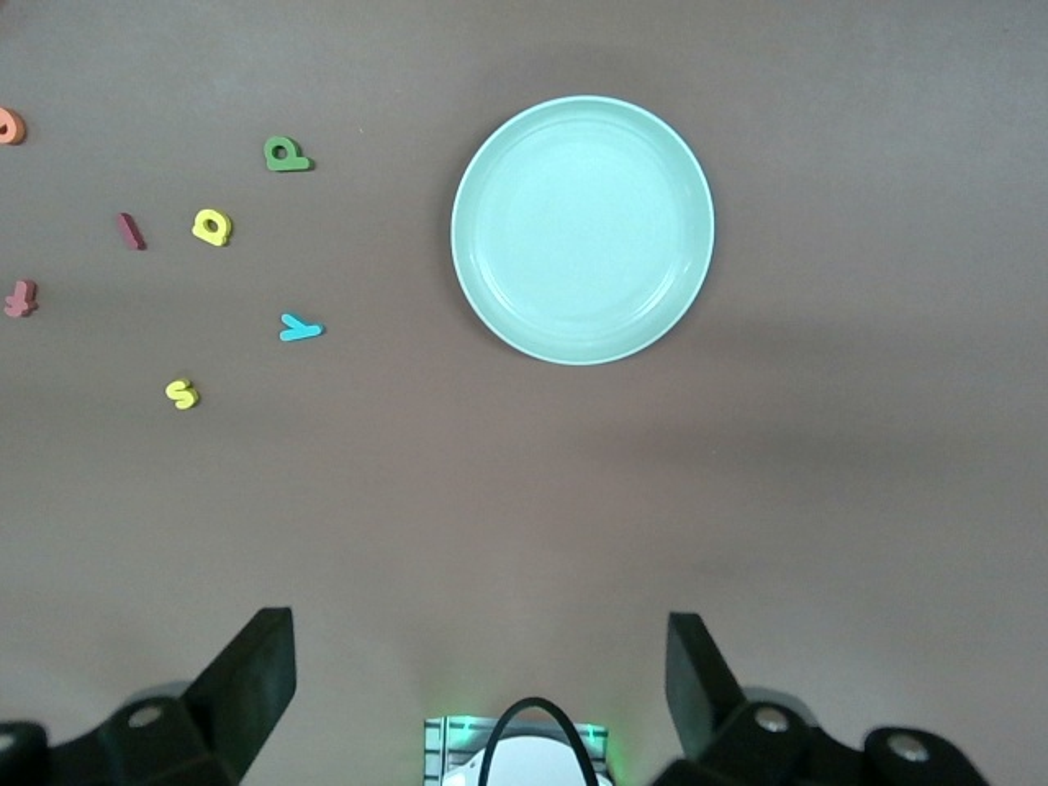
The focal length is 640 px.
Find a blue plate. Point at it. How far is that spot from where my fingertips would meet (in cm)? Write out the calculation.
Where the fingertips would meet: at (486, 626), depth ≈ 16.4 cm
Blue plate: at (583, 213), depth ≈ 49.1 cm
Forward = object depth - fingertip depth = 49.1 - 16.4 = 32.7 cm
Right of the fingertips ≈ 5.4 cm
Down from the fingertips ≈ -20.1 cm
Straight-line distance = √(forward² + right² + down²) = √(32.7² + 5.4² + (-20.1)²) = 38.8 cm
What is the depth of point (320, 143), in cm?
47.8
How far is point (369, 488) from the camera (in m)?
0.579
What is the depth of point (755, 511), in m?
0.584
